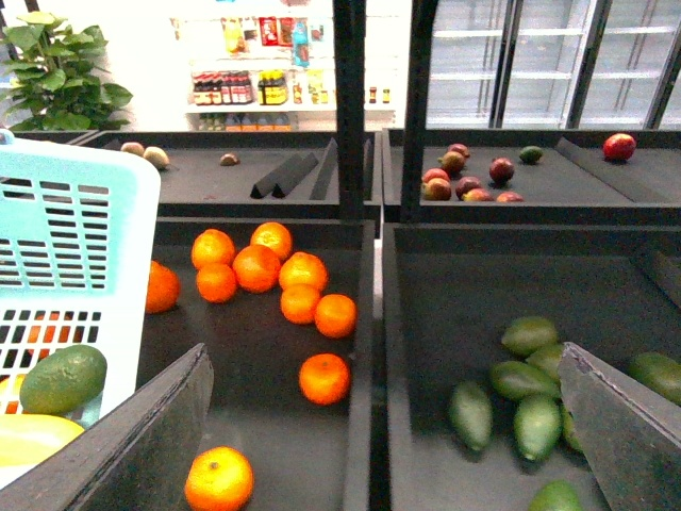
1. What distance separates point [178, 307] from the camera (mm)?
709 millimetres
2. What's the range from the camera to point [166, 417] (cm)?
7.8 centimetres
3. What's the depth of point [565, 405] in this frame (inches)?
3.6 inches
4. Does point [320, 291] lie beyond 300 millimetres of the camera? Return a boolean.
True
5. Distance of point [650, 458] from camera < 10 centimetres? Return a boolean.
True
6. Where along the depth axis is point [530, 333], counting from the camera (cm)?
68.2 centimetres
